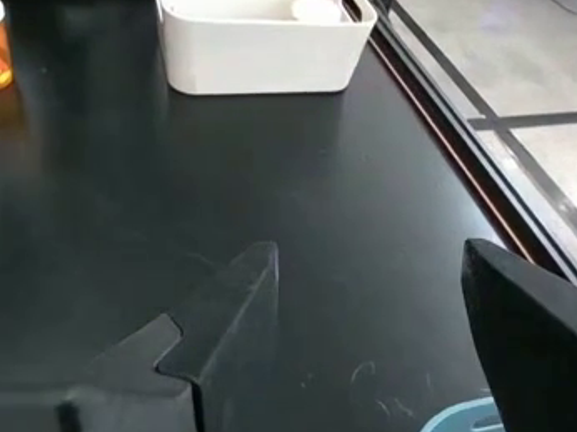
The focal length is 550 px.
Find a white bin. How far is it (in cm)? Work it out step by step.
Position in the image: (242, 49)
Edges: (159, 14), (376, 14)
Size in the image = 376 - 159 = 217 px
Physical size ~ 19.9 cm
Depth = focal length * physical size / size in the image = 550 * 19.9 / 217 = 50.4 cm
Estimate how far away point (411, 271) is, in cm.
40.0
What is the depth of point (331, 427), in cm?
30.4
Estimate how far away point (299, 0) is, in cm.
52.8
